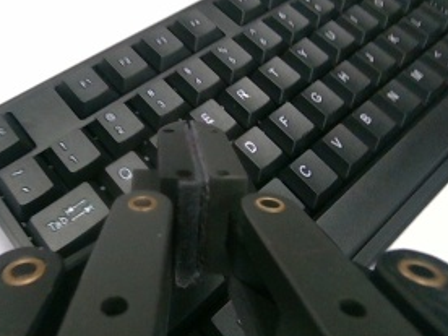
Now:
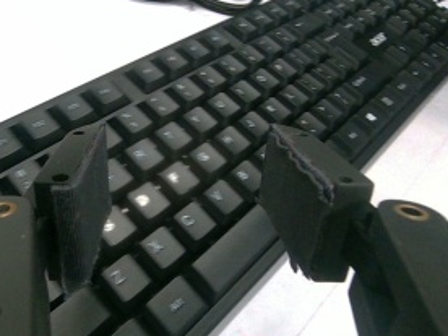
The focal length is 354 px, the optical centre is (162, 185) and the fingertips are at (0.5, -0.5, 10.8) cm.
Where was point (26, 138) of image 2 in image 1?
[112, 78]
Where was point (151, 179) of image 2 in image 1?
[258, 123]
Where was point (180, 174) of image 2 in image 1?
[291, 118]
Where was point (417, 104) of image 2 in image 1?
out of view
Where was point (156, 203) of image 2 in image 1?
[267, 151]
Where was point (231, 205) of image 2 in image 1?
[353, 154]
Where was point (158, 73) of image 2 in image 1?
[254, 1]
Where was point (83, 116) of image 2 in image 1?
[173, 51]
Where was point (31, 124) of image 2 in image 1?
[116, 62]
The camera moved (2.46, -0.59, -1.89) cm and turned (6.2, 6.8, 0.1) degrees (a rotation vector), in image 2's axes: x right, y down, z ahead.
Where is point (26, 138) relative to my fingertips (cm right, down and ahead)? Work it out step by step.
In image 1: (112, 78)
Lens distortion: small
Corrected for the turn = (112, 78) rotated by (-6.2, -6.8, -0.1) degrees = (70, 117)
Shift in x = 70 - 26 = 44 px
Pixels from centre = 70 - 162 = -92 px
Depth = (focal length * move right - pixels from centre * move ahead) / shift = (354 * 2.46 - (-92) * (-1.89)) / 44 = (870.84 - 173.88) / 44 = 696.96 / 44 = 15.8 cm
Right of the camera = (x - centre x) * depth / focal length = (26 - 162) * 15.8 / 354 = -6.1 cm
Down from the camera = (y - centre y) * depth / focal length = (138 - 185) * 15.8 / 354 = -2.1 cm
From the fingertips = (right, down, depth) - fingertips = (-6.1, -2.1, 15.8) - (0.5, -0.5, 10.8) = (-6.6, -1.6, 5.0) cm
Would closing now pinch that exact spot? no
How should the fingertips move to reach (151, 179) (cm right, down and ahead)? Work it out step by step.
In image 1: (258, 123)
Lens distortion: small
Corrected for the turn = (258, 123) rotated by (-6.2, -6.8, -0.1) degrees = (213, 163)
Shift in x = 213 - 151 = 62 px
Pixels from centre = 213 - 162 = 51 px
Depth = (focal length * move right - pixels from centre * move ahead) / shift = (354 * 2.46 - 51 * (-1.89)) / 62 = (870.84 - (-96.39)) / 62 = 967.23 / 62 = 15.6 cm
Right of the camera = (x - centre x) * depth / focal length = (151 - 162) * 15.6 / 354 = -0.5 cm
Down from the camera = (y - centre y) * depth / focal length = (179 - 185) * 15.6 / 354 = -0.3 cm
From the fingertips = (right, down, depth) - fingertips = (-0.5, -0.3, 15.6) - (0.5, -0.5, 10.8) = (-1.0, 0.2, 4.8) cm
Would closing now pinch that exact spot? no
